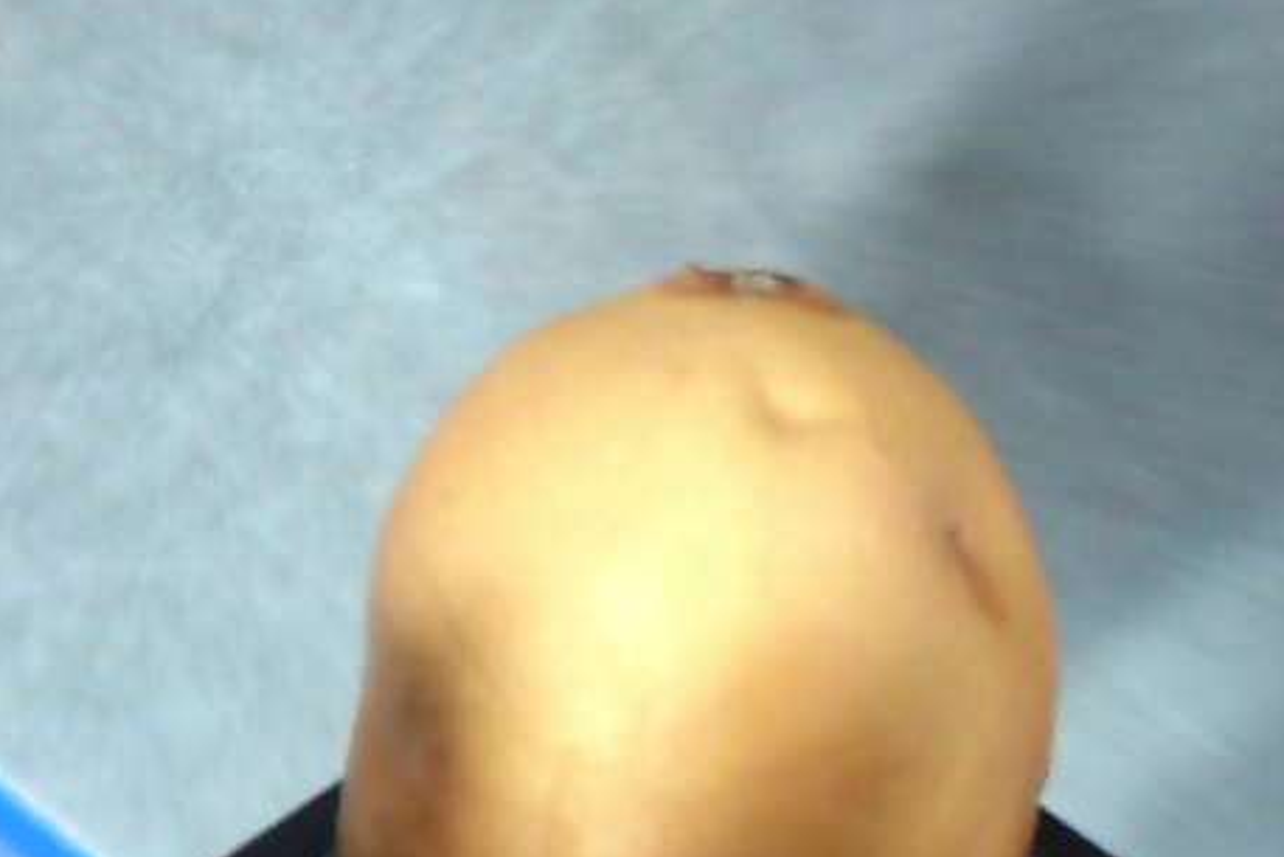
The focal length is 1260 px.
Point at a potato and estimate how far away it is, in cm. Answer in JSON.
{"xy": [703, 737], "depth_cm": 7.9}
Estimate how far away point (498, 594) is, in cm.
8.4
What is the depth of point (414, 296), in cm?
18.8
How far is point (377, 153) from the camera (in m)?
0.181
